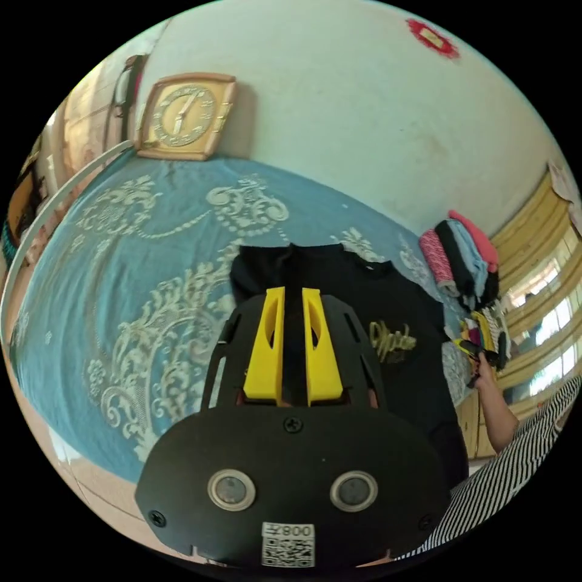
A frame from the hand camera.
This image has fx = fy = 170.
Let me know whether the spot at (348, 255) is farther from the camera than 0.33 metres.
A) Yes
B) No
A

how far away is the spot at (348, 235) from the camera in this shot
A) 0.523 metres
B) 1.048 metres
A

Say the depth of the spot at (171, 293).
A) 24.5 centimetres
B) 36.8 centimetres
A

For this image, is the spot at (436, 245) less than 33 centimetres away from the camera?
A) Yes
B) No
B

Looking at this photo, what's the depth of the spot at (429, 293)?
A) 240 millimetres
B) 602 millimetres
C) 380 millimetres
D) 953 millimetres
B

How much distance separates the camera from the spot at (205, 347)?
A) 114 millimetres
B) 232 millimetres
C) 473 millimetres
B

